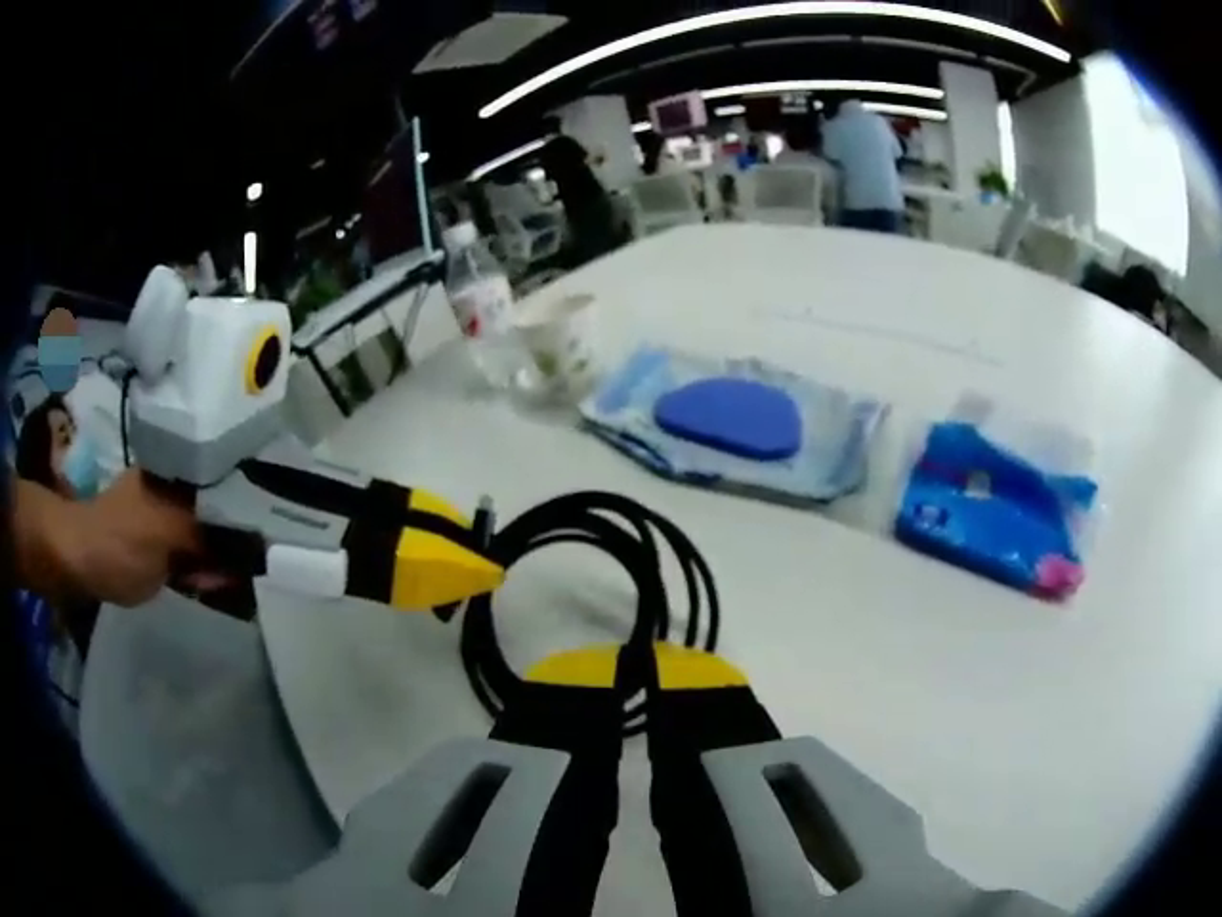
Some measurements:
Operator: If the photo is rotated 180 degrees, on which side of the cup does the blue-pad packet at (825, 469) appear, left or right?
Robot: left
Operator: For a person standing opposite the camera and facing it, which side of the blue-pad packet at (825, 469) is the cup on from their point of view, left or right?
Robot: right
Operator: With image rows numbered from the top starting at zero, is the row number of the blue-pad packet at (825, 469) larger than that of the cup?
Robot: yes
